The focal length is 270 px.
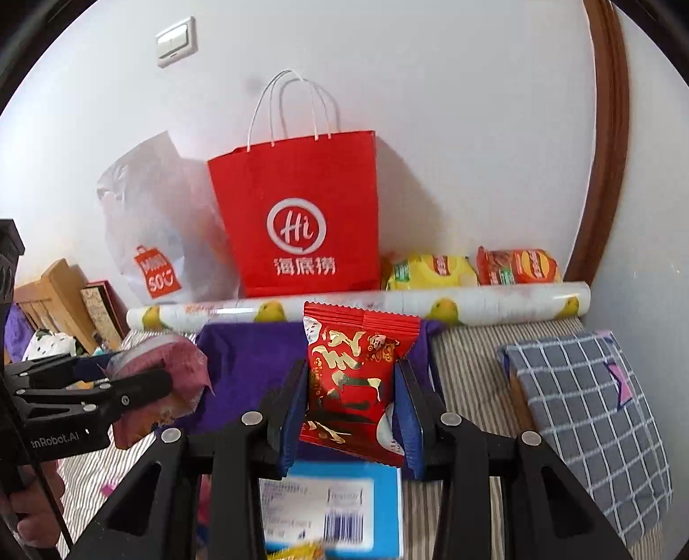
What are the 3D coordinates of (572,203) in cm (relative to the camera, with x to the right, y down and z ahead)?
(47.3, -17.1, 40.8)

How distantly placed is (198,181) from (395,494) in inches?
20.03

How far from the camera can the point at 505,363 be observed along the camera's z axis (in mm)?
310

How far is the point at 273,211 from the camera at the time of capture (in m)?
0.359

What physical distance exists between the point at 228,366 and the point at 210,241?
205 millimetres

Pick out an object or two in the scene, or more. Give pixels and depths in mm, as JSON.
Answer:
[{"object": "red bag", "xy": [297, 216], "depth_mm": 361}, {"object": "red packet", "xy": [355, 381], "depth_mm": 102}]

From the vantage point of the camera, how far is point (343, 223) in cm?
36.5

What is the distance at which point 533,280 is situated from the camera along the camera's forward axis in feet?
1.366

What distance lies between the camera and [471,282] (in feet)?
1.418

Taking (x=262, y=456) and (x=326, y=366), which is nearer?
(x=262, y=456)

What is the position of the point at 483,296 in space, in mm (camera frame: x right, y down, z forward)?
(202, 22, 363)

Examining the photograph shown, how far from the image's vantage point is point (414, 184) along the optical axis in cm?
43.8

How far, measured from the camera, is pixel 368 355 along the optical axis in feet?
0.351

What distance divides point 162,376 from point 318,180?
283 millimetres

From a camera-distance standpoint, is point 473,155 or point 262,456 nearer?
point 262,456

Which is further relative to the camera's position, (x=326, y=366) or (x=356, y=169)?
(x=356, y=169)

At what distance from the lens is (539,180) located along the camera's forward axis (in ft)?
1.307

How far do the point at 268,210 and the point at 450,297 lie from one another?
28.1 centimetres
